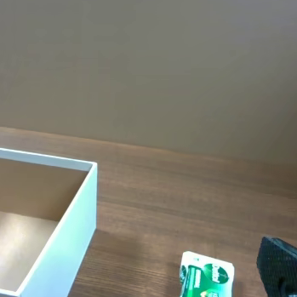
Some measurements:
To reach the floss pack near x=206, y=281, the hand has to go right.
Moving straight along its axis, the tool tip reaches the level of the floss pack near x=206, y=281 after 0.124m.
